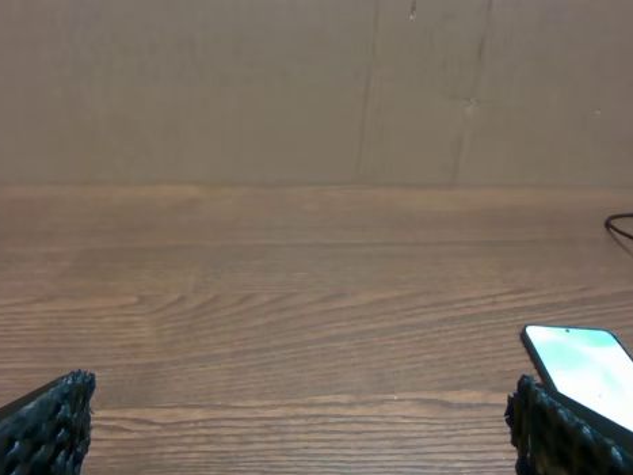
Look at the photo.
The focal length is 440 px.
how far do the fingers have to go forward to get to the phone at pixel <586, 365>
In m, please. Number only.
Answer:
0.187
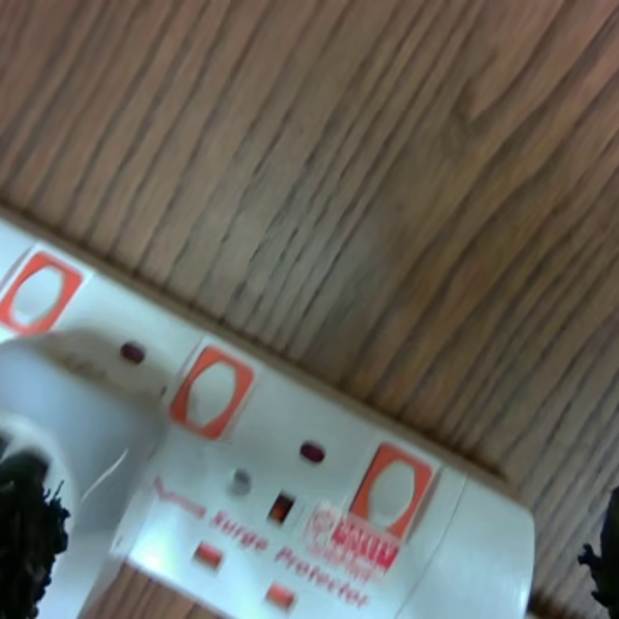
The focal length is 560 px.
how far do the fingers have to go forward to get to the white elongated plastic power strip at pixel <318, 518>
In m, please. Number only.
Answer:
0.038
